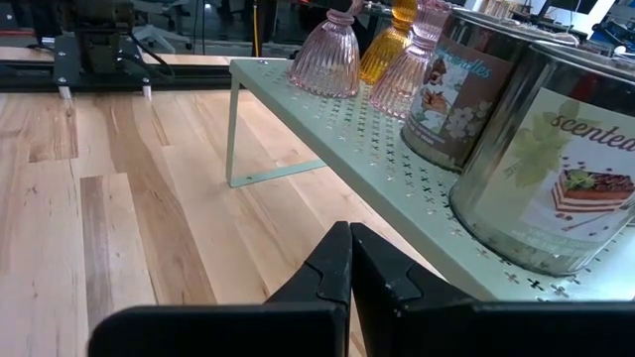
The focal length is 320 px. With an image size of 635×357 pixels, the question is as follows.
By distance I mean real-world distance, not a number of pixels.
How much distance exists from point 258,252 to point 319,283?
268mm

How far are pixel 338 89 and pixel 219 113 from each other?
0.314 m

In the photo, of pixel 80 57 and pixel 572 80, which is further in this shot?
pixel 80 57

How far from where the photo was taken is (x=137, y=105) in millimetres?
493

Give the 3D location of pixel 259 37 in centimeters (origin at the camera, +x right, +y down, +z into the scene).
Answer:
(-48.9, -107.3, 240.8)

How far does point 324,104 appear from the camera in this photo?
265mm

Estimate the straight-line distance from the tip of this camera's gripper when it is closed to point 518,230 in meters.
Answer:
0.086

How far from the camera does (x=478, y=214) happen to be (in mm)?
160

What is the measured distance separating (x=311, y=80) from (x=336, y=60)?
0.090 ft

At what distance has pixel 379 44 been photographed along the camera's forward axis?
1.092ft

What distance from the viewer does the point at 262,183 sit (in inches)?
16.00

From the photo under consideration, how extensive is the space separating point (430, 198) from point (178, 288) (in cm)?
21.8

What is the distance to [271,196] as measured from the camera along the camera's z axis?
391mm

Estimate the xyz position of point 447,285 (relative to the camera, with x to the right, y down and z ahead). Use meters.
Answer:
(0.025, 0.021, 0.064)

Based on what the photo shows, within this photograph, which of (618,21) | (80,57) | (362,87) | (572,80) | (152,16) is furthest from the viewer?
(152,16)

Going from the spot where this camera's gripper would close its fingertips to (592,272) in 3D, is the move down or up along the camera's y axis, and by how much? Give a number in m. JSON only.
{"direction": "down", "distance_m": 0.028}

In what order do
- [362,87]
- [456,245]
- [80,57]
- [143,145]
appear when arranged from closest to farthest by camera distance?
[456,245], [362,87], [143,145], [80,57]

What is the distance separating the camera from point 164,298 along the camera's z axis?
259 millimetres

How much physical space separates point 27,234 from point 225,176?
0.192 meters

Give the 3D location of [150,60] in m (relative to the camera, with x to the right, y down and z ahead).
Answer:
(-0.339, -0.231, 0.621)

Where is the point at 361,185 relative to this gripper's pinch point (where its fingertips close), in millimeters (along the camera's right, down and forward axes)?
(11, -15, 80)

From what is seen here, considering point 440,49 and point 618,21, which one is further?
point 618,21

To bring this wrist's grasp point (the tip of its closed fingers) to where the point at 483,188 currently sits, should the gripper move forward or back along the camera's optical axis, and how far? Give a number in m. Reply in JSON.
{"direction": "forward", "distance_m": 0.048}

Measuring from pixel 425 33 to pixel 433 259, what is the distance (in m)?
0.193

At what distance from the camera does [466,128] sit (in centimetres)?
20.0

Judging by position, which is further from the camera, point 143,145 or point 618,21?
point 618,21

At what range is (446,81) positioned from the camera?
0.656ft
